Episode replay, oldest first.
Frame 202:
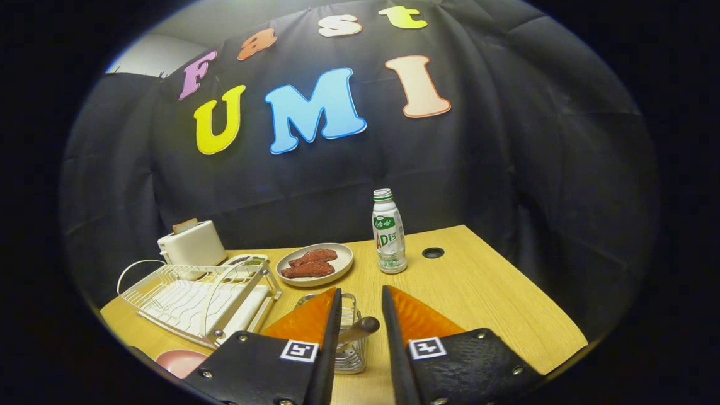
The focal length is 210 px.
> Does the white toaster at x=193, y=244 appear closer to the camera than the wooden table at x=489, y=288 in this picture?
No.
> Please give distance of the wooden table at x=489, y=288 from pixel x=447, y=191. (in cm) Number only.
41.1
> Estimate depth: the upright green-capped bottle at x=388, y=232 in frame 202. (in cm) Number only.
38.7
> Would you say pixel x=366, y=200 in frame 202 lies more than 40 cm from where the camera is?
Yes.
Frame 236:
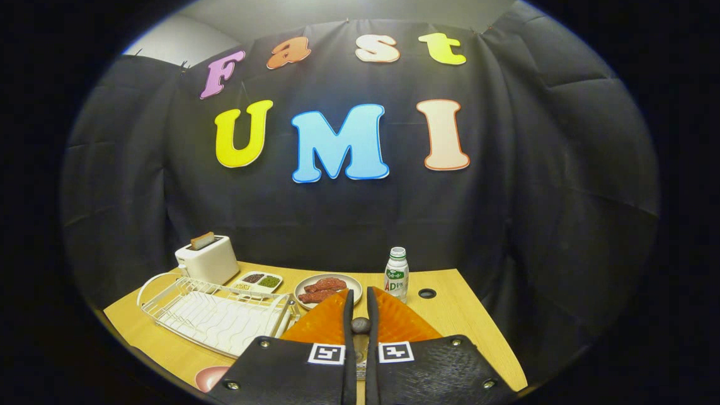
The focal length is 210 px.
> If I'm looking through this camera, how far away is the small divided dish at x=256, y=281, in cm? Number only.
59.3
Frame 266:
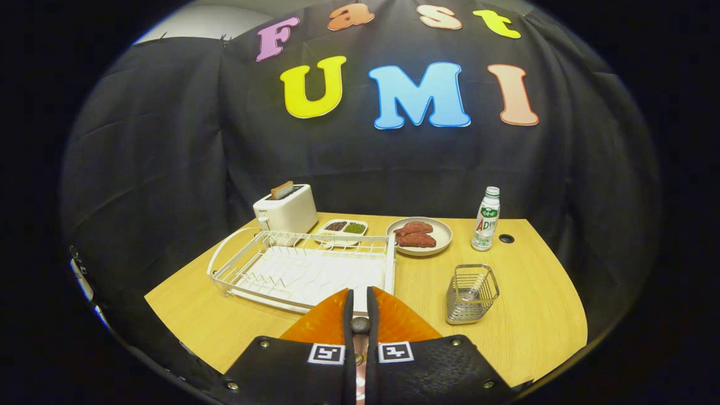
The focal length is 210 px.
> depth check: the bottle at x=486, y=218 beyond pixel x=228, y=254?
No.
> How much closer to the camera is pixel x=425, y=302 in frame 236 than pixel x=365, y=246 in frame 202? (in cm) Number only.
11.2
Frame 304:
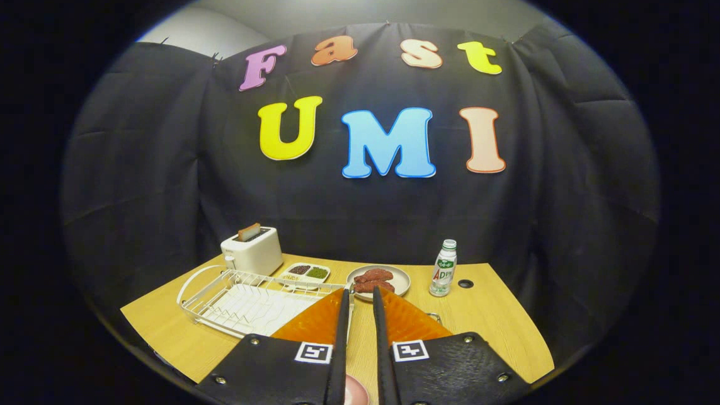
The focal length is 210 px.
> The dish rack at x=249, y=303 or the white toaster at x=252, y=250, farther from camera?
white toaster
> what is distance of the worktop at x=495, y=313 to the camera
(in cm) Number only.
38.2
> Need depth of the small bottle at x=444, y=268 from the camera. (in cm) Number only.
49.1
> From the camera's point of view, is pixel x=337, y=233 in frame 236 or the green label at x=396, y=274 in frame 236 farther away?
pixel x=337, y=233 in frame 236
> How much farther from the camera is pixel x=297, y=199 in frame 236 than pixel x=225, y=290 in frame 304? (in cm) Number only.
22.7
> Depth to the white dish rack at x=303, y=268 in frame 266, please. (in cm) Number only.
49.4
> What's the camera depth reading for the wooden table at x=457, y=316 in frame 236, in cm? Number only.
40.1
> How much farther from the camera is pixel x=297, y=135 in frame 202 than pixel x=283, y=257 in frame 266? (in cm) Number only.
9.2
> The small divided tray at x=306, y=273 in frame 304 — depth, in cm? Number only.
66.0
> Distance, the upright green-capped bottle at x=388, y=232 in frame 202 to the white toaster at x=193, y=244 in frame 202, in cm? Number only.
57.3
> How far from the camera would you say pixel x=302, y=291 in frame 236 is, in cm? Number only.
54.7
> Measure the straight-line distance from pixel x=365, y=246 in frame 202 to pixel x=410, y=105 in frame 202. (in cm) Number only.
53.0
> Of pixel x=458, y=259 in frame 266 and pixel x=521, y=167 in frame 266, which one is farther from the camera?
pixel x=521, y=167 in frame 266
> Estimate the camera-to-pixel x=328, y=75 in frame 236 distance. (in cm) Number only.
65.0
